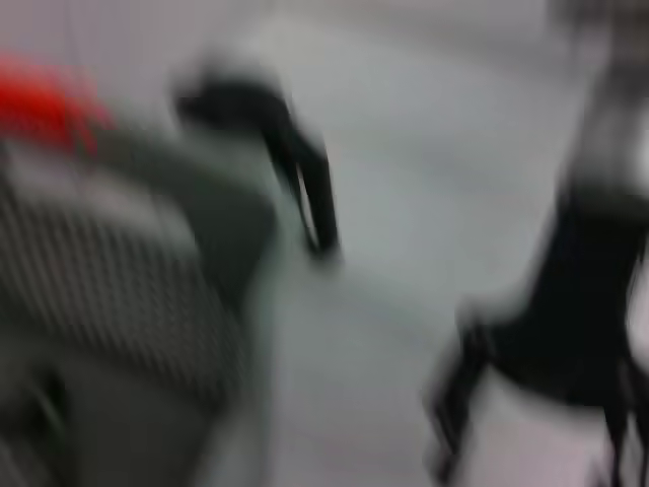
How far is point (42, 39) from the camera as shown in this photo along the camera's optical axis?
0.472 m

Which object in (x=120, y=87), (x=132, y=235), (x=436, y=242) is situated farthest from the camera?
(x=120, y=87)

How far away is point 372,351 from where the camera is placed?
424 mm

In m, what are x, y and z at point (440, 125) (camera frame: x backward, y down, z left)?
(-0.589, -0.117, -0.117)

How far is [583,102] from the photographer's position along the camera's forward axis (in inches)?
25.00

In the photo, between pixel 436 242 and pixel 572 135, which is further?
pixel 572 135

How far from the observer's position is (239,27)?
0.666m

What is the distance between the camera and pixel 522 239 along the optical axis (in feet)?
1.658

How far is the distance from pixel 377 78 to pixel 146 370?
38.1cm

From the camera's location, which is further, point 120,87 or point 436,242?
point 120,87

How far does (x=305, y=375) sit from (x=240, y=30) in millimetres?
412

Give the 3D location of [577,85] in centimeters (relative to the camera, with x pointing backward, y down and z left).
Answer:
(-65.4, -17.0, -27.2)

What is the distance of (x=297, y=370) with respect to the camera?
408 millimetres

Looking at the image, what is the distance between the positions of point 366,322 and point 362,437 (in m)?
0.085

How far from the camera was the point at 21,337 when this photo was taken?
1.325ft

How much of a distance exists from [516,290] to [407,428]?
0.149m

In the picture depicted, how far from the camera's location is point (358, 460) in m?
0.375

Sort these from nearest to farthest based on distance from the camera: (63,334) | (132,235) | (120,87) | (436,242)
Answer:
(132,235), (63,334), (436,242), (120,87)

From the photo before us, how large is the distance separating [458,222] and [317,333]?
16.3 centimetres

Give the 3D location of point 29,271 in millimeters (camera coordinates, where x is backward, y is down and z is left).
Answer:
(-392, 15, 181)

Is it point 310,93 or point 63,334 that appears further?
point 310,93

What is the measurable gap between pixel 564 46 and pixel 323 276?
442mm

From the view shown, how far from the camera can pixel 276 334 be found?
0.424 metres
